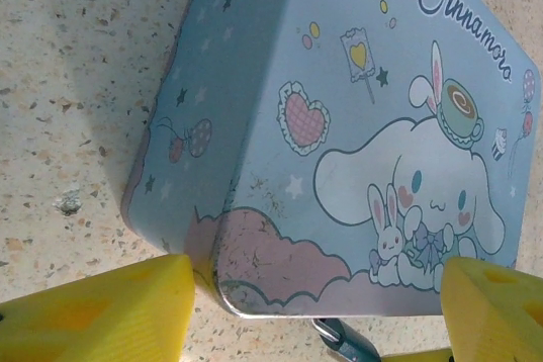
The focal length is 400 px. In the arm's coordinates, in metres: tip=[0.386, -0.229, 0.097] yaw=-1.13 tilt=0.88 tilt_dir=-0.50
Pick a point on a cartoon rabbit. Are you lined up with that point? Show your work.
Cartoon rabbit: at (384, 273)
Spot straight below the gripper: (297, 268)
Offset right in the picture ≈ 0.034 m
Offset up in the picture ≈ -0.010 m
Picture right, in the arm's axes = (cos(yaw), sin(yaw)) = (cos(-1.13), sin(-1.13)) = (0.427, -0.904)
Picture up, in the arm's axes = (-sin(yaw), cos(yaw)) = (0.904, 0.427)
Move = offset right × picture right + offset up × picture up = 0.034 × (0.427, -0.904) + (-0.010) × (0.904, 0.427) = (0.005, -0.035) m
Target = tip + move = (0.386, -0.229) + (0.005, -0.035) = (0.391, -0.264) m
Distance to move = √(0.005² + (-0.035)²) = 0.035 m
Lined up (within 0.02 m)? 0.035 ≥ 0.02, so no
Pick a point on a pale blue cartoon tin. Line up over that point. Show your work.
Pale blue cartoon tin: at (337, 146)
Spot straight below the gripper: (297, 268)
Offset right in the picture ≈ 0.014 m
Offset up in the picture ≈ 0.030 m
Picture right, in the arm's axes = (cos(yaw), sin(yaw)) = (cos(-1.13), sin(-1.13)) = (0.427, -0.904)
Picture up, in the arm's axes = (-sin(yaw), cos(yaw)) = (0.904, 0.427)
Move = offset right × picture right + offset up × picture up = 0.014 × (0.427, -0.904) + 0.030 × (0.904, 0.427) = (0.033, 0.000) m
Target = tip + move = (0.386, -0.229) + (0.033, 0.000) = (0.419, -0.229) m
Distance to move = √(0.033² + 0.000²) = 0.033 m
Lined up before the move (within 0.02 m)? 0.033 ≥ 0.02, so no
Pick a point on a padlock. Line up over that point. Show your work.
Padlock: at (339, 336)
Spot straight below the gripper: (297, 268)
Offset right in the picture ≈ 0.058 m
Offset up in the picture ≈ -0.053 m
Picture right, in the arm's axes = (cos(yaw), sin(yaw)) = (cos(-1.13), sin(-1.13)) = (0.427, -0.904)
Picture up, in the arm's axes = (-sin(yaw), cos(yaw)) = (0.904, 0.427)
Move = offset right × picture right + offset up × picture up = 0.058 × (0.427, -0.904) + (-0.053) × (0.904, 0.427) = (-0.023, -0.075) m
Target = tip + move = (0.386, -0.229) + (-0.023, -0.075) = (0.363, -0.304) m
Distance to move = √((-0.023)² + (-0.075)²) = 0.078 m
Lined up before the move (within 0.02 m)? 0.078 ≥ 0.02, so no
